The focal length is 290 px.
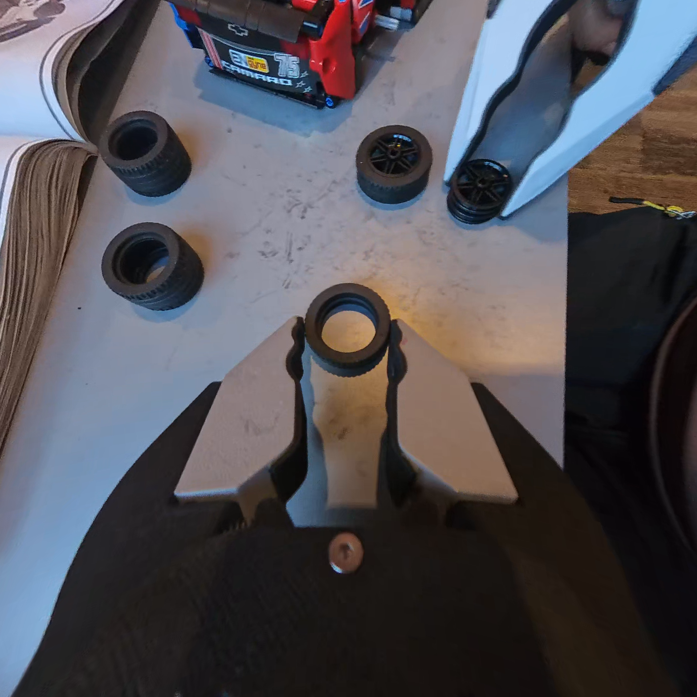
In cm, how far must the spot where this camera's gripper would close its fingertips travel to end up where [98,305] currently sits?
14.6

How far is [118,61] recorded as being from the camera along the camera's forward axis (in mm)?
217

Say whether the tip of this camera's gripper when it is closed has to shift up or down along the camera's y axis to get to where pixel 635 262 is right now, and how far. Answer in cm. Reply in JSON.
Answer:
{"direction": "up", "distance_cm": 5.5}

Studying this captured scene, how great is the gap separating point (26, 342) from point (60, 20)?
219mm

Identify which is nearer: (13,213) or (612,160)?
(13,213)

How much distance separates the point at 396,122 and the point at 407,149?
3.8 centimetres

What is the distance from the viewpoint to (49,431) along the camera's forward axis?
154mm

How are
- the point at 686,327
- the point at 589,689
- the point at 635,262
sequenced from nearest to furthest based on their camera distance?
the point at 589,689
the point at 686,327
the point at 635,262

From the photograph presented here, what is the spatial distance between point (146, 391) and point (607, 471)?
332 millimetres

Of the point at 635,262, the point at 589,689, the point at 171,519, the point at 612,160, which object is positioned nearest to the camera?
the point at 589,689

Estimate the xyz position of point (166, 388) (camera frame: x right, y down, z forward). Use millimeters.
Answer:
(-97, 22, 156)

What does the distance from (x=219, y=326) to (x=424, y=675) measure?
0.519 feet

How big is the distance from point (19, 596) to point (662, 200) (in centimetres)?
144.4

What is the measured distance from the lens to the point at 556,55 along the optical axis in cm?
18.9

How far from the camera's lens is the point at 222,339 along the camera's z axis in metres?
0.160

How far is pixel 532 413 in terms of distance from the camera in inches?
5.50

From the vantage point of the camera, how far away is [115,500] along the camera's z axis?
61mm

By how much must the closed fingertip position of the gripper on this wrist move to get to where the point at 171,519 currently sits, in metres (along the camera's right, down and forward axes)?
(-0.035, 0.049, -0.094)

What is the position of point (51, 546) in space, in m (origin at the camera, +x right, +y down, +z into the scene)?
(-0.142, 0.095, 0.140)

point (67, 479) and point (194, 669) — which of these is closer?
point (194, 669)

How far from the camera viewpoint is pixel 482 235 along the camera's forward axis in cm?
16.3

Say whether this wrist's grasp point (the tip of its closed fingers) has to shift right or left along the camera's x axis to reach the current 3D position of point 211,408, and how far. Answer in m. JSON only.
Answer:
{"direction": "left", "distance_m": 0.039}

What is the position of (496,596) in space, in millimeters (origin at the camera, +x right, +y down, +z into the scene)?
(23, 38, 45)

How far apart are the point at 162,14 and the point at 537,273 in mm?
335

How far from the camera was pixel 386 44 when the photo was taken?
0.202m

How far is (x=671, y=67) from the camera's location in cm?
11.1

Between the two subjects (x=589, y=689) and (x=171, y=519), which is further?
(x=171, y=519)
